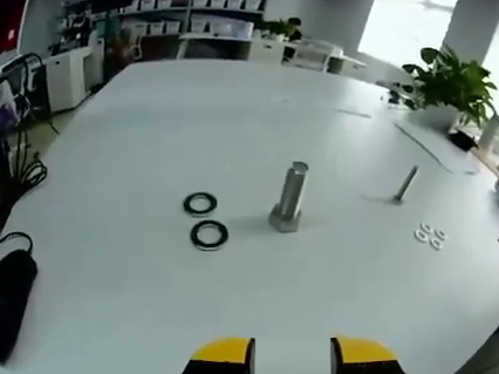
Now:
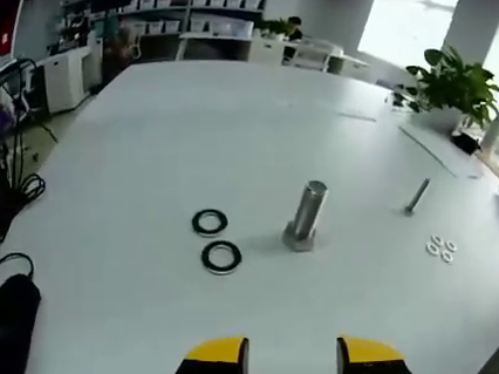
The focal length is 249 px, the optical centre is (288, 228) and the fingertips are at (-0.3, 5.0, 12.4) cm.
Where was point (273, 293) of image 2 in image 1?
[257, 270]
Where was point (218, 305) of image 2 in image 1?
[204, 280]
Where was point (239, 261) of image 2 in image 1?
[225, 238]
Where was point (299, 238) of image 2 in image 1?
[284, 219]
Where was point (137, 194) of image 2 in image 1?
[133, 179]
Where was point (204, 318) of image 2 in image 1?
[190, 292]
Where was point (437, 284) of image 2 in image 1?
[425, 270]
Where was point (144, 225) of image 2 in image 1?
[138, 207]
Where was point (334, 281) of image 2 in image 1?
[318, 261]
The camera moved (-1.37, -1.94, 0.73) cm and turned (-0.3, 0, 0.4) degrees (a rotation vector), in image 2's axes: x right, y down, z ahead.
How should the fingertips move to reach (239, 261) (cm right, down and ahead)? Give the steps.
In image 1: (225, 238)
Lens distortion: small
With the camera's turn undone = (225, 238) rotated by (0.3, 0, -0.4) degrees = (225, 237)
Disparity in y = 237 - 261 = -24 px
Pixels from centre = 237 - 228 = 9 px
Depth = (focal length * move down - pixels from centre * move ahead) / disparity = (249 * (-1.94) - 9 * 0.73) / (-24) = (-483.06 - 6.57) / (-24) = -489.63 / (-24) = 20.4 cm
Right of the camera = (x - centre x) * depth / focal length = (239 - 288) * 20.4 / 249 = -4.0 cm
Down from the camera = (y - centre y) * depth / focal length = (261 - 228) * 20.4 / 249 = 2.7 cm
From the fingertips = (right, down, depth) - fingertips = (-4.0, 2.7, 20.4) - (-0.3, 5.0, 12.4) = (-3.7, -2.3, 8.0) cm
Between the fingers? no
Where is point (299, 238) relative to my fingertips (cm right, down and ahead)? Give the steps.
In image 1: (284, 219)
Lens distortion: small
With the camera's turn undone = (284, 219) rotated by (0.3, 0, -0.4) degrees = (284, 218)
Disparity in y = 218 - 238 = -20 px
Pixels from centre = 218 - 228 = -10 px
Depth = (focal length * move down - pixels from centre * move ahead) / disparity = (249 * (-1.94) - (-10) * 0.73) / (-20) = (-483.06 - (-7.3)) / (-20) = -475.76 / (-20) = 23.8 cm
Right of the camera = (x - centre x) * depth / focal length = (299 - 288) * 23.8 / 249 = 1.1 cm
Down from the camera = (y - centre y) * depth / focal length = (238 - 228) * 23.8 / 249 = 1.0 cm
From the fingertips = (right, down, depth) - fingertips = (1.1, 1.0, 23.8) - (-0.3, 5.0, 12.4) = (1.4, -4.0, 11.4) cm
Between the fingers? no
